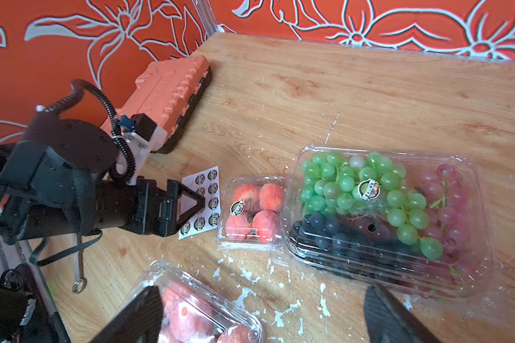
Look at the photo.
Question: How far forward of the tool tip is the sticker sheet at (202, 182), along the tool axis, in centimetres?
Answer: 32.8 cm.

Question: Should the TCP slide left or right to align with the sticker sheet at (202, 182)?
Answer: Left.

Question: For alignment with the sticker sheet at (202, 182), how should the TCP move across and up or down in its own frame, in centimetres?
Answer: 11.9 cm to the left, 15.5 cm down.

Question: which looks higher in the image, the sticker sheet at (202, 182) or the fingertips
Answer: The sticker sheet at (202, 182).

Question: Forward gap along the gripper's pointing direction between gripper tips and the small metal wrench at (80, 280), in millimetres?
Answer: 209 mm.

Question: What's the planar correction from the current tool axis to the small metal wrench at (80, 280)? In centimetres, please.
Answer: 30.2 cm to the left, 25.9 cm down.

